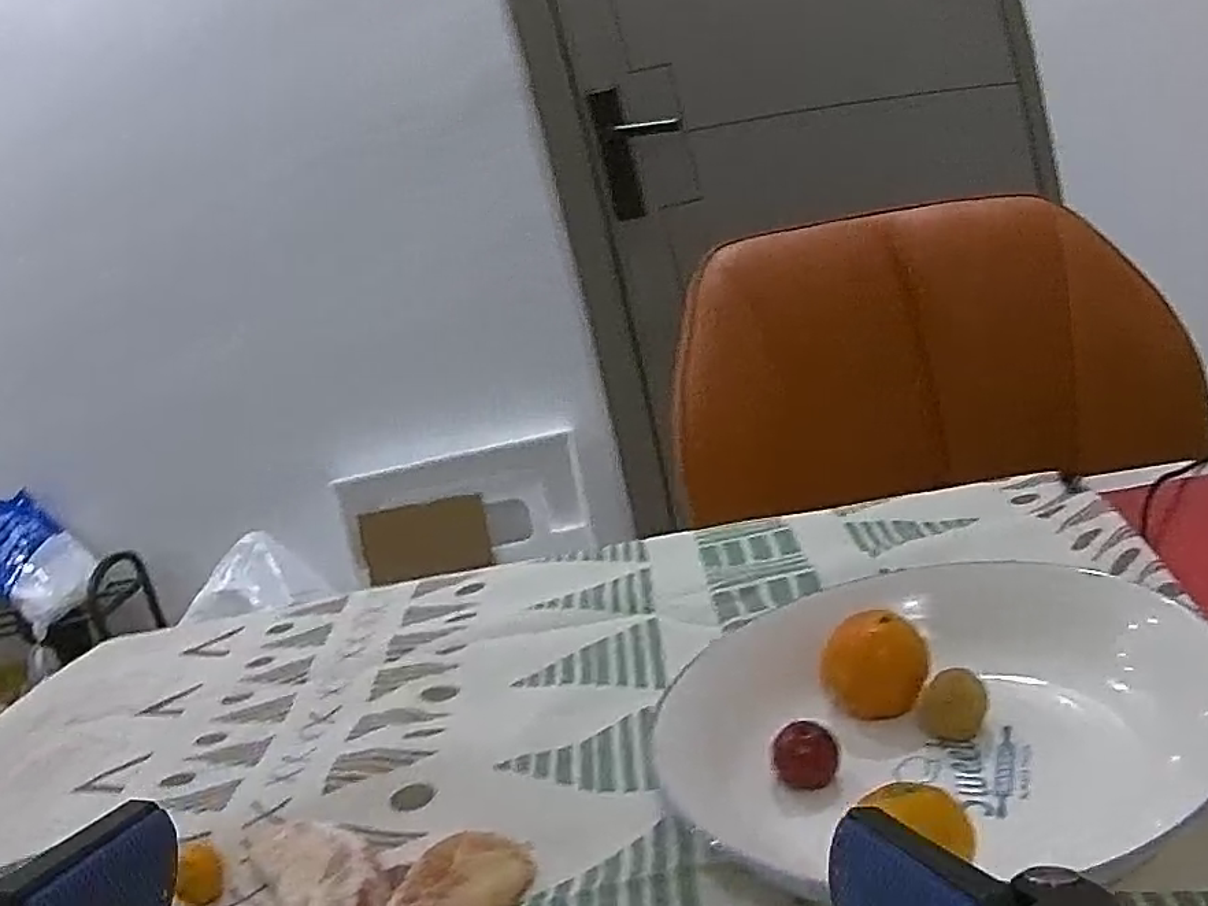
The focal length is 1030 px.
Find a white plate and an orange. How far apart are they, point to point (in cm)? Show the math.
White plate: at (1119, 716), depth ~ 31.2 cm
Orange: at (875, 659), depth ~ 36.0 cm
Offset in the image plane ~ 8.2 cm
Depth offset = 36.0 - 31.2 = 4.8 cm
Distance = sqrt(offset in the image plane**2 + depth offset**2) = sqrt(8.2**2 + 4.8**2) = 9.5 cm
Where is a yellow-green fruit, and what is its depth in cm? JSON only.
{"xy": [951, 710], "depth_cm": 33.6}
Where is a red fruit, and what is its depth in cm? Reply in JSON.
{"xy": [807, 753], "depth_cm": 33.6}
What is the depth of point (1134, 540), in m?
0.41
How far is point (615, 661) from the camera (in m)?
0.48
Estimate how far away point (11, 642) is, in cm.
202.7
